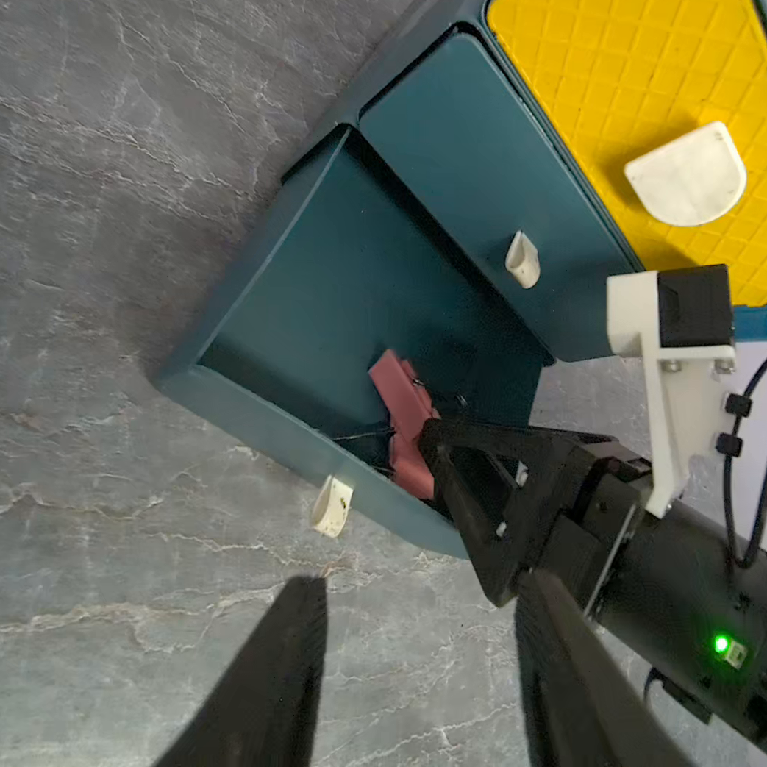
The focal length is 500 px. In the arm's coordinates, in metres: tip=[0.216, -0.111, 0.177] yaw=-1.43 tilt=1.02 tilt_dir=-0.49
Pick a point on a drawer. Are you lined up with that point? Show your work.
Drawer: at (454, 131)
Spot straight below the gripper: (143, 535)
Offset right in the picture ≈ 0.064 m
Offset up in the picture ≈ 0.152 m
Picture right, in the arm's axes = (cos(yaw), sin(yaw)) = (cos(-1.43), sin(-1.43)) = (0.140, -0.990)
Picture up, in the arm's axes = (-sin(yaw), cos(yaw)) = (0.990, 0.140)
Move = offset right × picture right + offset up × picture up = 0.064 × (0.140, -0.990) + 0.152 × (0.990, 0.140) = (0.159, -0.042) m
Goal = tip + move = (0.216, -0.111) + (0.159, -0.042) = (0.375, -0.153) m
Distance to move = √(0.159² + (-0.042)²) = 0.164 m
Lined up (within 0.02 m)? 0.164 ≥ 0.02, so no
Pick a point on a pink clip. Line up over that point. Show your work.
Pink clip: at (404, 394)
Spot straight below the gripper: (143, 535)
Offset right in the picture ≈ 0.123 m
Offset up in the picture ≈ 0.065 m
Picture right, in the arm's axes = (cos(yaw), sin(yaw)) = (cos(-1.43), sin(-1.43)) = (0.140, -0.990)
Picture up, in the arm's axes = (-sin(yaw), cos(yaw)) = (0.990, 0.140)
Move = offset right × picture right + offset up × picture up = 0.123 × (0.140, -0.990) + 0.065 × (0.990, 0.140) = (0.082, -0.113) m
Goal = tip + move = (0.216, -0.111) + (0.082, -0.113) = (0.298, -0.224) m
Distance to move = √(0.082² + (-0.113)²) = 0.140 m
Lined up before the move (within 0.02 m)? 0.140 ≥ 0.02, so no
